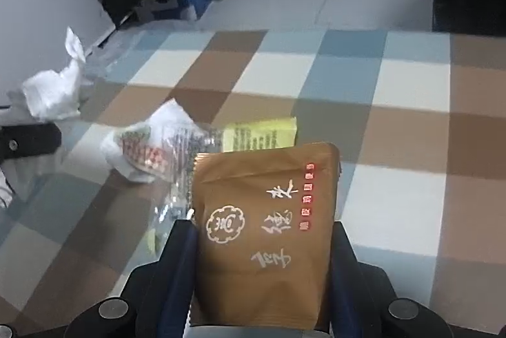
- breadth of the brown packet at (266, 207) (m): 0.037
- depth at the brown packet at (266, 207) (m): 0.106
